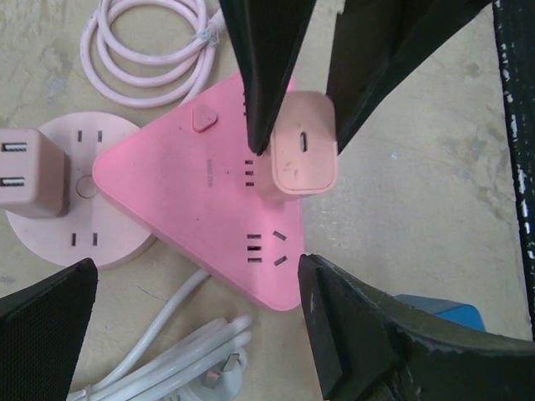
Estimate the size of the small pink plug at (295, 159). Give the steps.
Physical size ≈ 4.4 cm
Edges: (295, 91), (295, 198)
Size in the image = 198 - 91 = 107 px
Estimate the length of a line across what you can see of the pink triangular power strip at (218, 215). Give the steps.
Physical size ≈ 12.0 cm
Edges: (161, 118), (272, 308)
Size in the image = √((272 - 161)² + (308 - 118)²) = 220 px
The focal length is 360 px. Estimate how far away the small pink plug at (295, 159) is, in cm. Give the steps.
Distance from the camera = focal length · physical size / size in the image = 360 · 4.4 / 107 = 14.8 cm
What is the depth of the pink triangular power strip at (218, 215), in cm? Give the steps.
Distance from the camera = focal length · physical size / size in the image = 360 · 12.0 / 220 = 19.6 cm
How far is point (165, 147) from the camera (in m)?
0.198
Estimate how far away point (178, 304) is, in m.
0.233
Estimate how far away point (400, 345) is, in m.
0.080
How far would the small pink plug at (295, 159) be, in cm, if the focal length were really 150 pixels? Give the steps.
Distance from the camera = focal length · physical size / size in the image = 150 · 4.4 / 107 = 6.2 cm
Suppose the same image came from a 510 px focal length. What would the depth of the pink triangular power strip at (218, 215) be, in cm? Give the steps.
Distance from the camera = focal length · physical size / size in the image = 510 · 12.0 / 220 = 27.8 cm
